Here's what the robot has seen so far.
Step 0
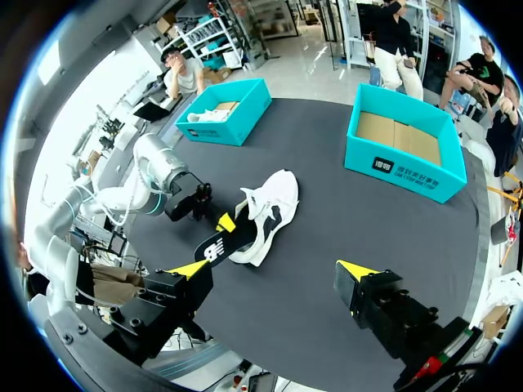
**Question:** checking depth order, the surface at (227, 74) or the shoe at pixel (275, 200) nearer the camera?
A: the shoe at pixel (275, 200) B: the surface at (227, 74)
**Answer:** A

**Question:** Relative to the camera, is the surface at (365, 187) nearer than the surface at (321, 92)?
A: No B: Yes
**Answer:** B

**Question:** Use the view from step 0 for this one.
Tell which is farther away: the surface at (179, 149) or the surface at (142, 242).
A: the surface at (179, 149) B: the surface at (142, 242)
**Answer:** A

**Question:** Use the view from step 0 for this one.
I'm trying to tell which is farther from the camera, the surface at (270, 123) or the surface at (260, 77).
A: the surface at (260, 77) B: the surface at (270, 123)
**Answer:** A

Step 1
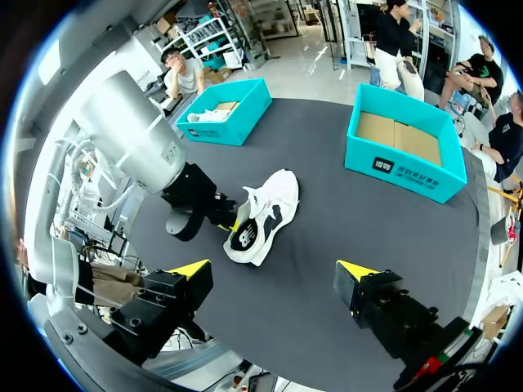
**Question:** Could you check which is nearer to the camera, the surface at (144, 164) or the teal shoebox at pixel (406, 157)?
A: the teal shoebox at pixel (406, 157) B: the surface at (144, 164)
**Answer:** B

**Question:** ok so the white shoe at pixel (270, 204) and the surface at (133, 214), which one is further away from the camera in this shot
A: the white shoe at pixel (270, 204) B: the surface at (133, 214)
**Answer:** B

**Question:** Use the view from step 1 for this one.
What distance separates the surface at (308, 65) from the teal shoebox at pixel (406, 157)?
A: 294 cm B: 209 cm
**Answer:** A

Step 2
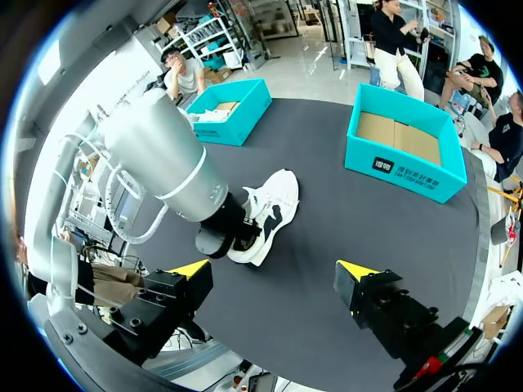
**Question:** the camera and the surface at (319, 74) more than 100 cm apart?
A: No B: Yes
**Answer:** B

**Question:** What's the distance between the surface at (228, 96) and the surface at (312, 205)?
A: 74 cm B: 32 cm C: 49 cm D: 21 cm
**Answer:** A

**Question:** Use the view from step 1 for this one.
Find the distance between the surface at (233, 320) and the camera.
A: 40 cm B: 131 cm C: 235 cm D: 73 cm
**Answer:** A

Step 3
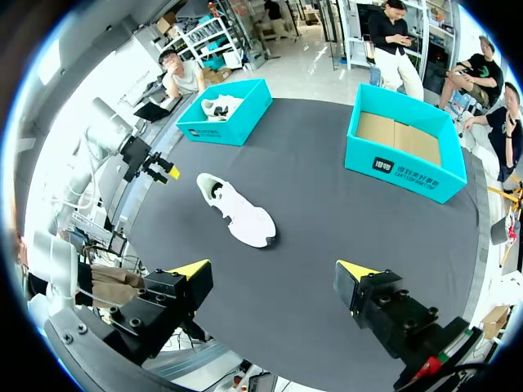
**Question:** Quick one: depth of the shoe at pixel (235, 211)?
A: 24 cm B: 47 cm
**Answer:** B

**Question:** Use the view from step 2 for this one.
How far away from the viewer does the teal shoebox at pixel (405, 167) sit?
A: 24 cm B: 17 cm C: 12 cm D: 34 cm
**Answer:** D

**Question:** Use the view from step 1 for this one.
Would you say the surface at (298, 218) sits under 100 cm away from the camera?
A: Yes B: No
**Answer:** A

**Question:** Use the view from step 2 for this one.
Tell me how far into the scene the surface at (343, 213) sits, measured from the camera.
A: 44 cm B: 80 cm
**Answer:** A

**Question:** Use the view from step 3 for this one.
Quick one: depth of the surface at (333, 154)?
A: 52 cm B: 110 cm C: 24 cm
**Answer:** A

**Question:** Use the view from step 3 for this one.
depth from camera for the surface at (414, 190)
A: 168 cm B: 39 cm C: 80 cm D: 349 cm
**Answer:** B

